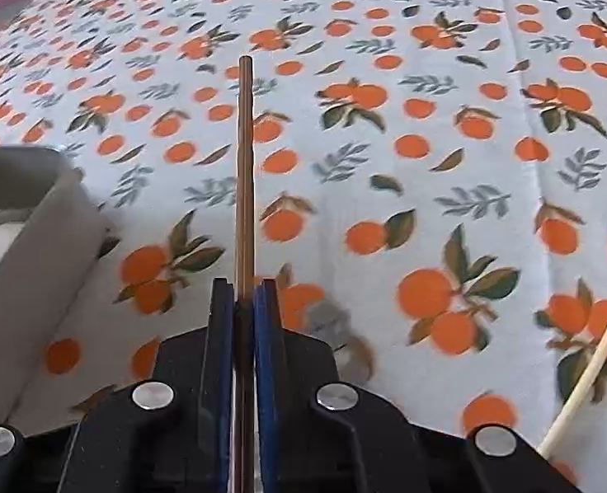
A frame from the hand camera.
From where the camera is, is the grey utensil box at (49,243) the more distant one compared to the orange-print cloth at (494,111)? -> No.
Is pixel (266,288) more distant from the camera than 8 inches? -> No.
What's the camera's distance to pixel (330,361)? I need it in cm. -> It's 9.9 centimetres away.
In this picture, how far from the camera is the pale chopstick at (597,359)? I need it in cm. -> About 17.6 centimetres from the camera.
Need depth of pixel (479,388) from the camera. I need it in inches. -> Close to 7.2 inches.
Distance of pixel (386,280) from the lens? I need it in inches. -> It's 8.9 inches away.
